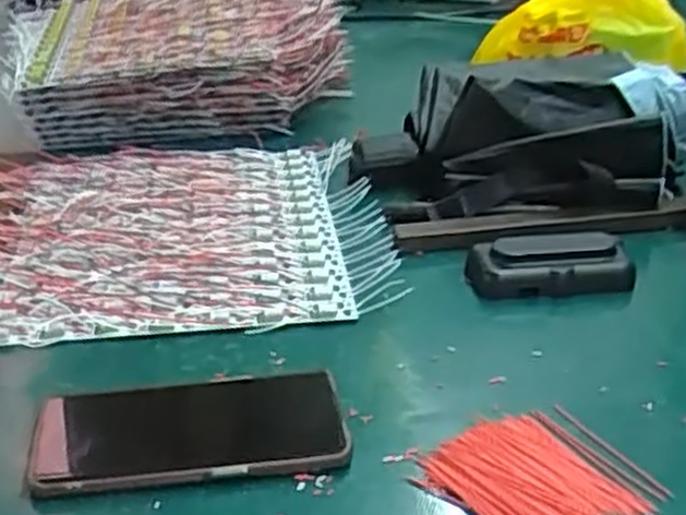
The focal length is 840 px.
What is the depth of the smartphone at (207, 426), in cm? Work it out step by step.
Opposite edges: (29, 449), (346, 418)
Actual span parallel to the image plane: about 17.2 cm
Apparent span = sqrt((346 - 29)^2 + (449 - 418)^2) = 319 px
Distance from the camera = focal length * actual span / apparent span = 840 * 17.2 / 319 = 45.3 cm
